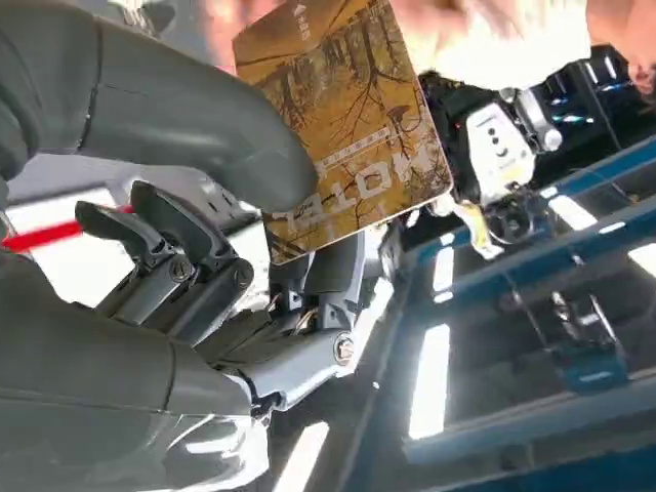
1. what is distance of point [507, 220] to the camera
2.06 m
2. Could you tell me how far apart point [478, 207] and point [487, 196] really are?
0.09 m
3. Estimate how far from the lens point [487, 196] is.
1.93 m
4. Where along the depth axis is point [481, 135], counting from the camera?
1.86 m
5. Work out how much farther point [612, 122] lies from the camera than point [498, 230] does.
3.40 m
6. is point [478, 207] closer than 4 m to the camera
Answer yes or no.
Yes
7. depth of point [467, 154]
1.90 m
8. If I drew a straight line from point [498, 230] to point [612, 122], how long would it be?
4.55 m
